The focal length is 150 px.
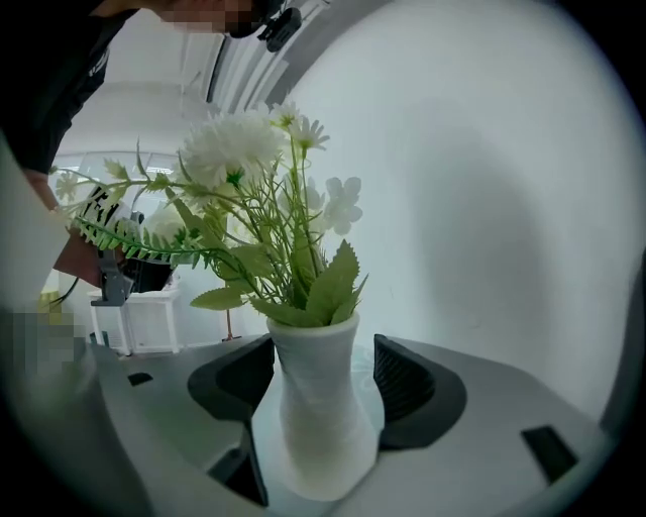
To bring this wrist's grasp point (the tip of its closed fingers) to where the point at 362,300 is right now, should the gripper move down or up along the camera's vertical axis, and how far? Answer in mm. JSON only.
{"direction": "down", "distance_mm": 54}

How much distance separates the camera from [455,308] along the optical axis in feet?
0.702

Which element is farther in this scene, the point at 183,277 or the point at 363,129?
the point at 183,277

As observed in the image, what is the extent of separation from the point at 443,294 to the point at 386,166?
0.322 m

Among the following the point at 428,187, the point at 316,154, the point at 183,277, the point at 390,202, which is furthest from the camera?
the point at 183,277

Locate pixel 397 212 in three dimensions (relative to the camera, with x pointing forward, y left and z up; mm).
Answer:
(315, -166, 102)

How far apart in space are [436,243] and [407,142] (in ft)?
0.832

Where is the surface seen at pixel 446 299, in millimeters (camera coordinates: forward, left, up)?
(228, -225, -75)

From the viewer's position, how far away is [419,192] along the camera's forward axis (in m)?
0.275

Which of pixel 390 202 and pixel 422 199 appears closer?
pixel 422 199

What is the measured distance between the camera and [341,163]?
0.457 meters

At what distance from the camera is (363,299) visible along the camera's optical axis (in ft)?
1.210

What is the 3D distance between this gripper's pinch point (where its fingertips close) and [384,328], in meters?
0.282

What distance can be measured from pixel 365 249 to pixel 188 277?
173.4cm

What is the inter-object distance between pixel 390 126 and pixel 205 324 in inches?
81.18

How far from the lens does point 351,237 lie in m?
0.412

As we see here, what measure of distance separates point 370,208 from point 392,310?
251mm

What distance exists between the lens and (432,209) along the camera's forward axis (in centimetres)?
25.6

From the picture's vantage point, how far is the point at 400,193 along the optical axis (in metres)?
0.309

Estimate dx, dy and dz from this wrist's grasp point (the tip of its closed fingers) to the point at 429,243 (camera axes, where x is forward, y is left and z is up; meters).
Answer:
(0.154, -0.213, 0.081)

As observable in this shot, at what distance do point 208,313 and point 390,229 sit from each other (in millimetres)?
1849

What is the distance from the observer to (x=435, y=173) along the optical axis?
247 mm

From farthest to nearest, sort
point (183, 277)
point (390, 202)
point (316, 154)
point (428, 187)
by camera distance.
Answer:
point (183, 277) → point (316, 154) → point (390, 202) → point (428, 187)

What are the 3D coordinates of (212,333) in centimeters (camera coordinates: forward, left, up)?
(135.4, 121.3, -82.9)

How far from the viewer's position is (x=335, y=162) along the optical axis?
47.9 centimetres

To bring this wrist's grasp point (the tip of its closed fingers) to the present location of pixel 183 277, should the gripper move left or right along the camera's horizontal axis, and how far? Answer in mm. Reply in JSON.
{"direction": "left", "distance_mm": 1403}

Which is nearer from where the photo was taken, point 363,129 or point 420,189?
point 420,189
